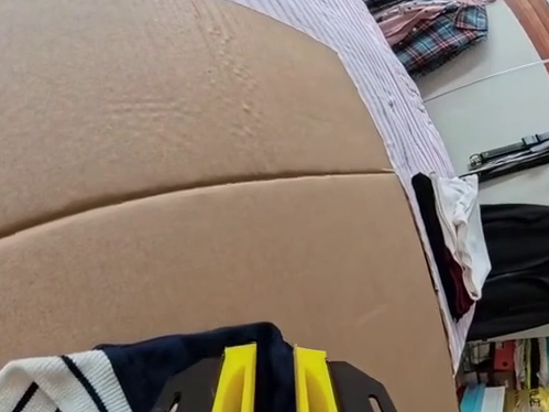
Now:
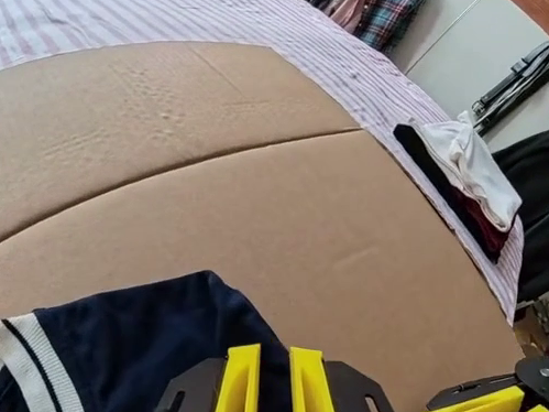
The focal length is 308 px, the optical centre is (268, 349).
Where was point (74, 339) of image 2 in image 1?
[150, 389]
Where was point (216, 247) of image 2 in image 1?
[275, 290]
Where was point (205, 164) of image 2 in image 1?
[275, 186]
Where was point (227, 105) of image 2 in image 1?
[299, 114]
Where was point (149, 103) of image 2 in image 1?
[231, 84]
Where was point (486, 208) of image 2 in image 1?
[467, 277]
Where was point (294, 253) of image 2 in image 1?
[331, 306]
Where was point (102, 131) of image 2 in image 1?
[181, 104]
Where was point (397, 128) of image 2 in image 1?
[417, 175]
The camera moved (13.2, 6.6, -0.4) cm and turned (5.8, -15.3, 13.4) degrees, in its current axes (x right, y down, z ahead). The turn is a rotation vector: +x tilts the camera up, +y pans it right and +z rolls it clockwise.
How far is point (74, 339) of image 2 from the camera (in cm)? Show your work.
In image 1: (150, 389)
Lens distortion: too large to triangulate
Depth ≈ 20.6 cm
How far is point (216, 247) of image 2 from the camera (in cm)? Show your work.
In image 1: (275, 290)
Lens distortion: small
Without the rotation = (275, 290) rotated by (-5.8, 15.3, -13.4) degrees = (348, 310)
Parallax in x = 348 − 216 = 132 px
Pixels from centre = 348 − 268 = 80 px
Depth = (focal length × move right − pixels from centre × move ahead) / parallax = (308 × 13.2 − 80 × (-0.4)) / 132 = (4065.6 − (-32)) / 132 = 4097.6 / 132 = 31.0 cm
